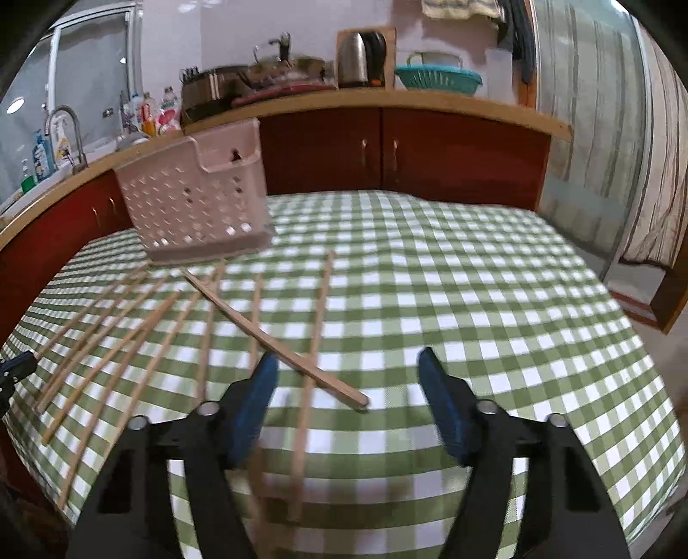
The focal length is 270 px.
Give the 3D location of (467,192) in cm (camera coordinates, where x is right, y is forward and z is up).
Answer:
(26.5, 50.5, 21.3)

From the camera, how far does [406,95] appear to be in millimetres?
411

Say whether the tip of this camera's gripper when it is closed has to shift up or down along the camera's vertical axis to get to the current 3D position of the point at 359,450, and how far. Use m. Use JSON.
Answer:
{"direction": "down", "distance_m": 0.048}

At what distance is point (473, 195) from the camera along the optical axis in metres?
0.502

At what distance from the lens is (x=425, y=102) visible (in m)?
0.406

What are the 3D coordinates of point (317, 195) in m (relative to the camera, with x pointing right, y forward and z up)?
(-0.048, 0.426, 0.161)

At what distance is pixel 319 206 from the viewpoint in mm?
380

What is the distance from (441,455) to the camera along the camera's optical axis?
114 mm

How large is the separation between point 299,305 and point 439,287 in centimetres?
12.2

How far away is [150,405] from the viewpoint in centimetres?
13.6

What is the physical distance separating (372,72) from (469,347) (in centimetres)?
76.7

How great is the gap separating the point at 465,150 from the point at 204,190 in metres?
0.487

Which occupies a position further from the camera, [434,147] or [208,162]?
[434,147]

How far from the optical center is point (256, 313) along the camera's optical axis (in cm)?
20.8

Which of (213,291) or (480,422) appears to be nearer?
(480,422)

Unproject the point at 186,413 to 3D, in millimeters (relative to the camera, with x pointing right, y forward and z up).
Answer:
(-104, 136, -81)

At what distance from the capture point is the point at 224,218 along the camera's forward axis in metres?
0.253

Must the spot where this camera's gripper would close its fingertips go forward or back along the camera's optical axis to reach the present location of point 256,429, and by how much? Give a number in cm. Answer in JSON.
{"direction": "back", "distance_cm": 4.8}

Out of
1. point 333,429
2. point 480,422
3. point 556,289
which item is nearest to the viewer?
point 480,422

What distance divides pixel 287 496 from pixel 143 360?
6.37 inches

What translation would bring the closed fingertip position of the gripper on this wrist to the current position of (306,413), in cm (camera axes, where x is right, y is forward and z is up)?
(-2.4, 1.0, -3.4)

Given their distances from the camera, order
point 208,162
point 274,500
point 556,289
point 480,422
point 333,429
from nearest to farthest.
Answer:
point 480,422 < point 274,500 < point 333,429 < point 556,289 < point 208,162

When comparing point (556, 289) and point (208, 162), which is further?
point (208, 162)

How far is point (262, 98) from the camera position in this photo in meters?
0.633

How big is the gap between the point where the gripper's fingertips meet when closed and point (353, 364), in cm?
4.0

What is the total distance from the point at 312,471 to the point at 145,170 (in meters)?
0.313

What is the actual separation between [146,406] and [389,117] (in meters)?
0.610
